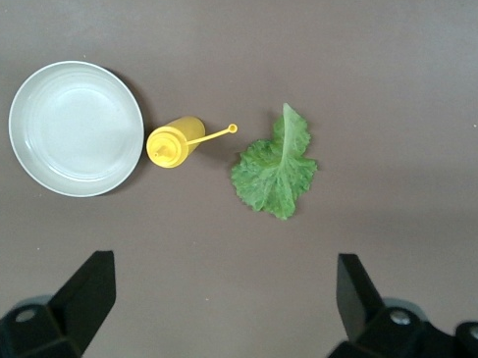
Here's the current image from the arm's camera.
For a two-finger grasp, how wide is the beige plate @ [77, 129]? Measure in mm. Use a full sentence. The estimated width of the beige plate @ [77, 129] is 202 millimetres.
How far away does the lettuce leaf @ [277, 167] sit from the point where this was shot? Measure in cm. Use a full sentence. The camera sees the lettuce leaf @ [277, 167] at a depth of 54.2 centimetres.
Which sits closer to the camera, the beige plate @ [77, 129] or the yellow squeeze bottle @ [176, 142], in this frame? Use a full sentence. Comparing the beige plate @ [77, 129] with the yellow squeeze bottle @ [176, 142], the nearer to the camera is the yellow squeeze bottle.
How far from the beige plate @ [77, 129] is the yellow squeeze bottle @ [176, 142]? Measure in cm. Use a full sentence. The vector from the yellow squeeze bottle @ [176, 142] to the beige plate @ [77, 129] has a length of 23.6 centimetres.
